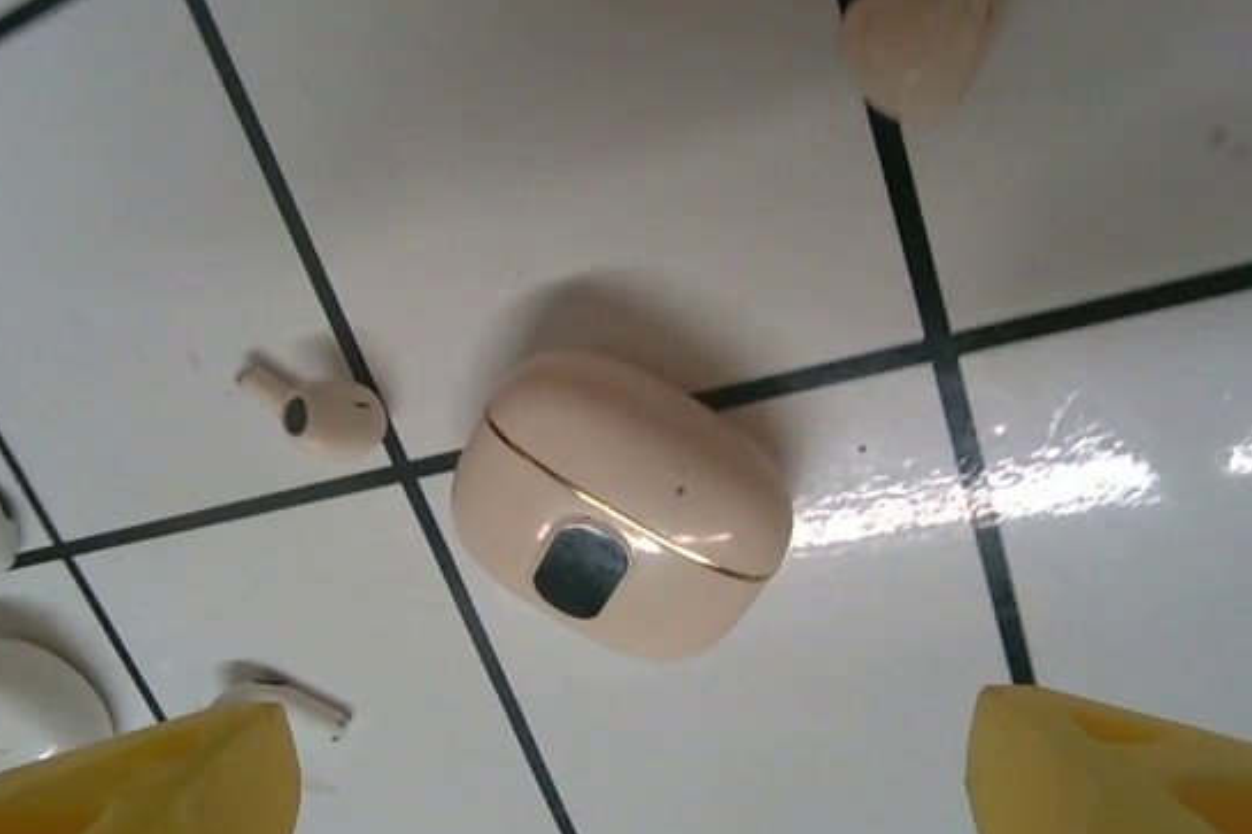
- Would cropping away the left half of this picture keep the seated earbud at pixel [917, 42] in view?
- Yes
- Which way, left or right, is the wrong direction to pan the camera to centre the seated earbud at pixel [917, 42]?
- Left
